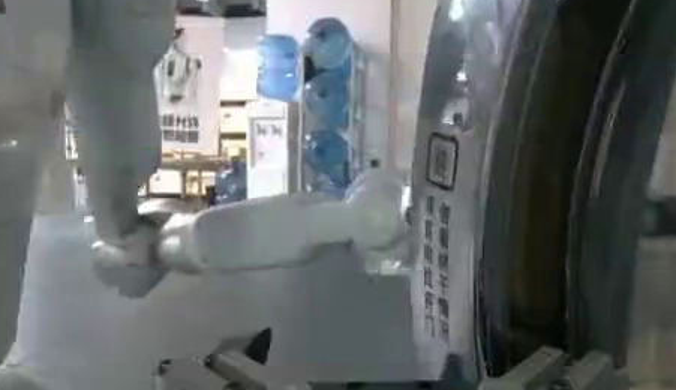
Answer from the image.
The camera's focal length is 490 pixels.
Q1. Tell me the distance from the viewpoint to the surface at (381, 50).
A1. About 3.6m.

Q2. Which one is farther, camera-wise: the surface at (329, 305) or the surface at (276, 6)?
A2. The surface at (276, 6).

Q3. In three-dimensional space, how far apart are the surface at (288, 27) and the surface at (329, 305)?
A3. About 2.9m.

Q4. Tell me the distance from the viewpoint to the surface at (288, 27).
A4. About 3.8m.

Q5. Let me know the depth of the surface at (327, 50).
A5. About 3.4m.

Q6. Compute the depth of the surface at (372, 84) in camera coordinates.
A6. About 3.7m.

